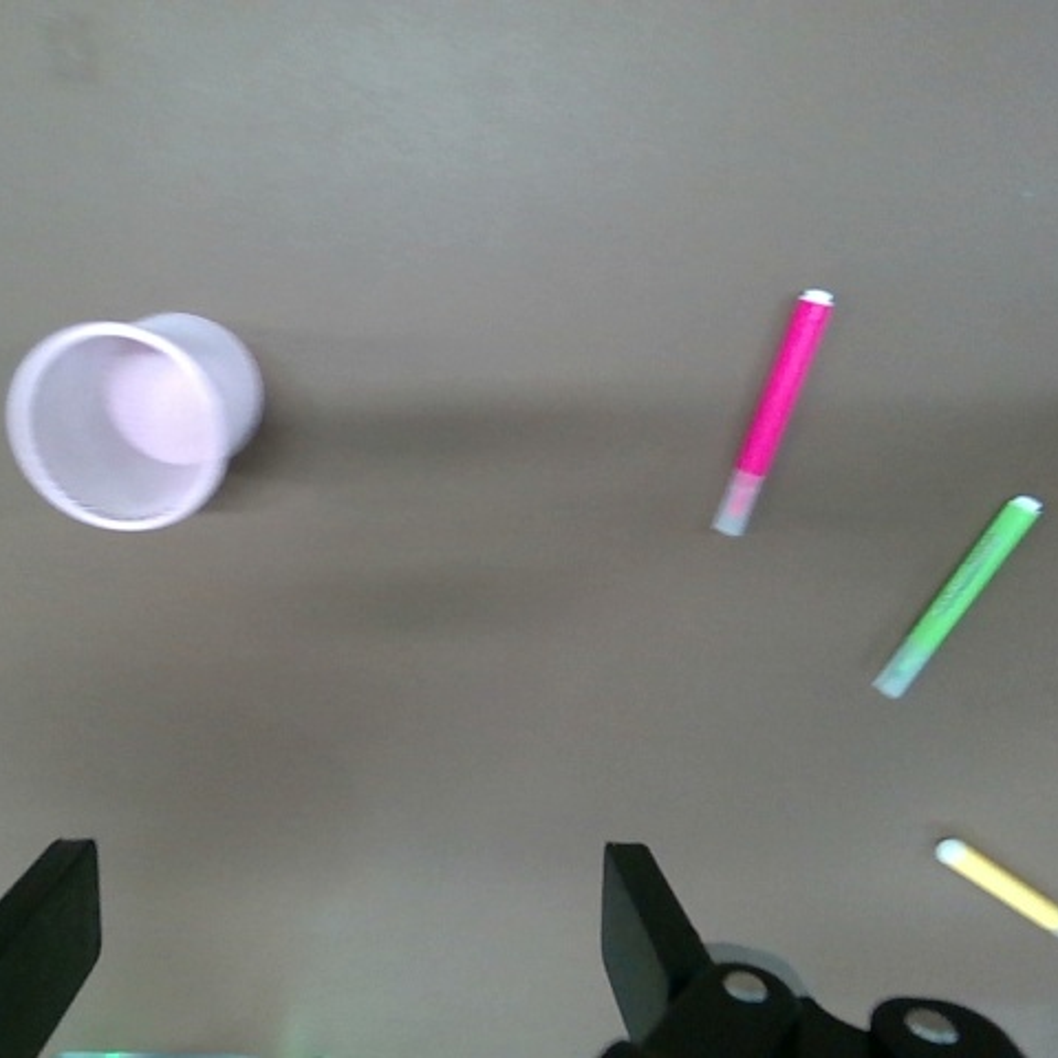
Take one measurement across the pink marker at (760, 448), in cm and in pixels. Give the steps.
Actual size ≈ 13.2 cm
Opposite edges: (727, 535), (820, 292)
Size in pixels = √((820 − 727)² + (535 − 292)²) = 260 px
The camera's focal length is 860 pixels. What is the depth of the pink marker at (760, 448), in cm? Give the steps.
Distance from the camera = focal length × actual size ÷ size in pixels = 860 × 13.2 ÷ 260 = 43.7 cm
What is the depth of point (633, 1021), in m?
0.126
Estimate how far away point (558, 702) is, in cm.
50.7
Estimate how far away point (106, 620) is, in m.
0.497
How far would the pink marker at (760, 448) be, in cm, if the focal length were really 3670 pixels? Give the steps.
Distance from the camera = focal length × actual size ÷ size in pixels = 3670 × 13.2 ÷ 260 = 186.3 cm
